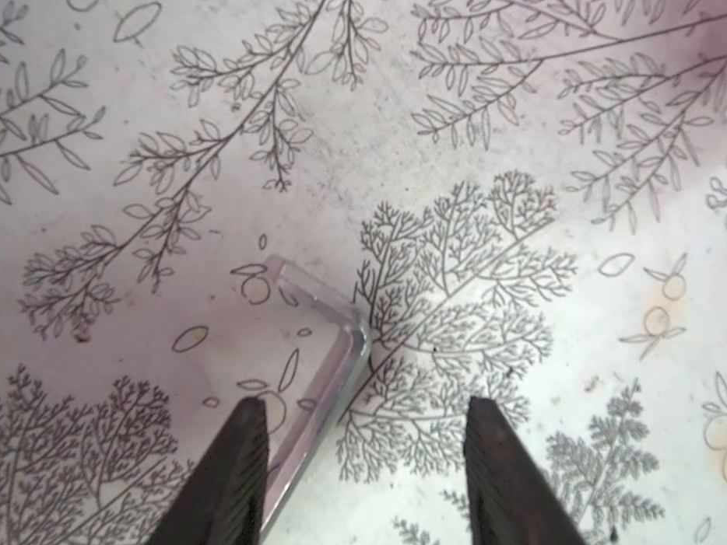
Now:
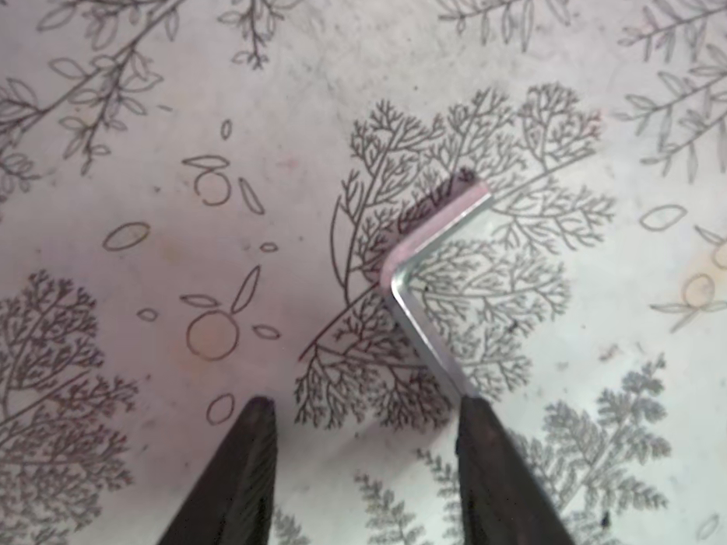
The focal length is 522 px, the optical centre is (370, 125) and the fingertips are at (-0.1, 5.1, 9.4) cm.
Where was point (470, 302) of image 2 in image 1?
[471, 356]
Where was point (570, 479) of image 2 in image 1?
[577, 501]
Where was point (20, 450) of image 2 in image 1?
[112, 536]
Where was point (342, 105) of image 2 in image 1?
[350, 210]
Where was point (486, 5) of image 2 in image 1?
[452, 119]
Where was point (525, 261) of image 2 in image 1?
[511, 315]
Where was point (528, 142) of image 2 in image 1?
[499, 219]
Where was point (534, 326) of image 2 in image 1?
[527, 370]
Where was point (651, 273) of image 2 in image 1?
[615, 311]
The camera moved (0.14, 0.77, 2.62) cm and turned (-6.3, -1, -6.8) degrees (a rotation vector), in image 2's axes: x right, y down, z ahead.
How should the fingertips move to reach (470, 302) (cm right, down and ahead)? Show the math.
Same point in image 1: (471, 356)
Lens distortion: small, but non-square pixels can throw off triangulation
Depth by eye ≈ 9.9 cm
Right of the camera ≈ 1.9 cm
Down from the camera ≈ 3.1 cm
Offset = (right, down, depth) - fingertips = (1.9, 3.1, 9.9) - (-0.1, 5.1, 9.4) = (2.0, -2.0, 0.5) cm
Between the fingers? maybe
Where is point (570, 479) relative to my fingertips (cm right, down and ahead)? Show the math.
Same point in image 1: (577, 501)
Lens distortion: small, but non-square pixels can throw off triangulation
Depth by eye ≈ 10.8 cm
Right of the camera ≈ 4.2 cm
Down from the camera ≈ 6.9 cm
Offset = (right, down, depth) - fingertips = (4.2, 6.9, 10.8) - (-0.1, 5.1, 9.4) = (4.3, 1.8, 1.4) cm
Between the fingers? no
